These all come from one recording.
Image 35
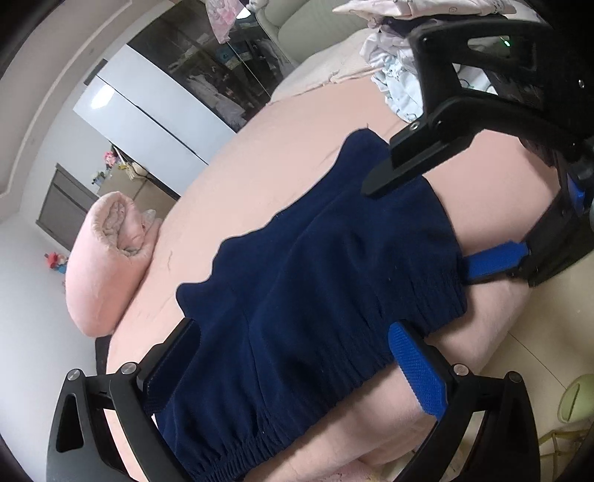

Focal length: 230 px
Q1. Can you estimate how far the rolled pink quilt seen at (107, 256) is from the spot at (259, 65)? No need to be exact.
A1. 1909 millimeters

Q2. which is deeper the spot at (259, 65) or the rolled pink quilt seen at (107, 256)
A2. the spot at (259, 65)

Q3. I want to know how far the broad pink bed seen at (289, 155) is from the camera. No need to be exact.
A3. 409 millimeters

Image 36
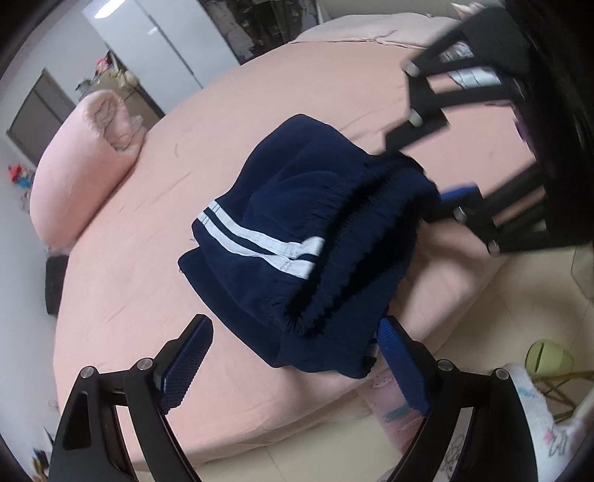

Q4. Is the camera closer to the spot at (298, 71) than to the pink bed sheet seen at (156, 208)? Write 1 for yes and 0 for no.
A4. 0

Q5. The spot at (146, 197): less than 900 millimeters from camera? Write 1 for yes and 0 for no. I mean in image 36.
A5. 1

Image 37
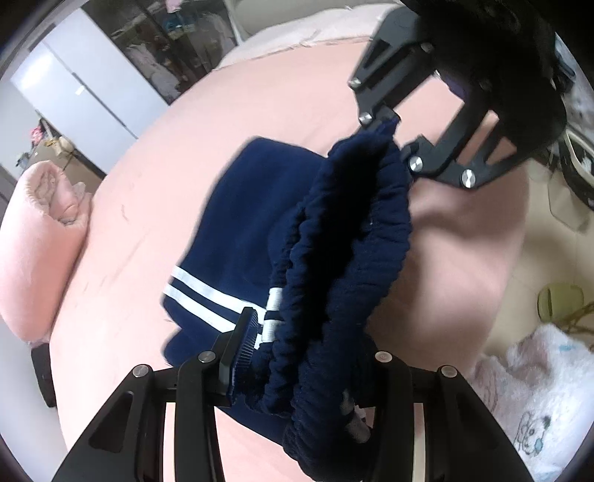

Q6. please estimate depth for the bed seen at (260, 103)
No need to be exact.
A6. 390 millimeters

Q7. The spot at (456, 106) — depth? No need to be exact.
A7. 200 millimeters

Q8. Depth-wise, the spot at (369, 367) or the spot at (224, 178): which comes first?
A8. the spot at (369, 367)

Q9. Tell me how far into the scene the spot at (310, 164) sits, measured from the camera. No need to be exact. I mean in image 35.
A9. 334 millimeters

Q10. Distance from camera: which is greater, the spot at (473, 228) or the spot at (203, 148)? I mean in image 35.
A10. the spot at (203, 148)

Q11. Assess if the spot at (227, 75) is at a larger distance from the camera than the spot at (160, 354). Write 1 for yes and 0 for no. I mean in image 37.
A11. 1

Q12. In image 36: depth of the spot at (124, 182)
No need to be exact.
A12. 607 millimeters

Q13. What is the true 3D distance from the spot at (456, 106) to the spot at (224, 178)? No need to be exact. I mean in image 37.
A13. 321 millimeters

